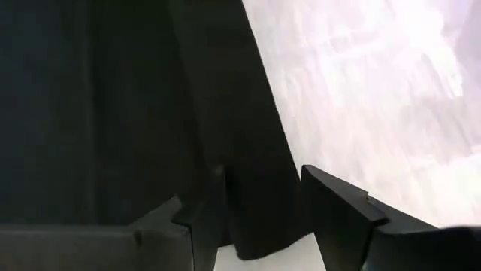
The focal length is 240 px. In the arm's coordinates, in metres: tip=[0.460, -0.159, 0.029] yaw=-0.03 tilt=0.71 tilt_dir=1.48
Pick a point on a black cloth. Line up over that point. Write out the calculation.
Black cloth: pixel (137, 106)
Where the gripper would land: (260, 187)
Gap right in the picture ≈ -0.070 m
Gap up in the picture ≈ 0.048 m
Picture right, in the arm's axes = (cos(yaw), sin(yaw)) = (cos(-0.03), sin(-0.03)) = (1.000, -0.030)
Picture up, in the arm's axes = (-sin(yaw), cos(yaw)) = (0.030, 1.000)
Move = gap right · picture right + gap up · picture up = -0.070 · (1.000, -0.030) + 0.048 · (0.030, 1.000) = (-0.069, 0.050) m
New position = tip + move = (0.460, -0.159) + (-0.069, 0.050) = (0.391, -0.109) m
Length of the move = √((-0.069)² + 0.050²) = 0.085 m
Lined up already (within 0.02 m)? 0.085 ≥ 0.02, so no
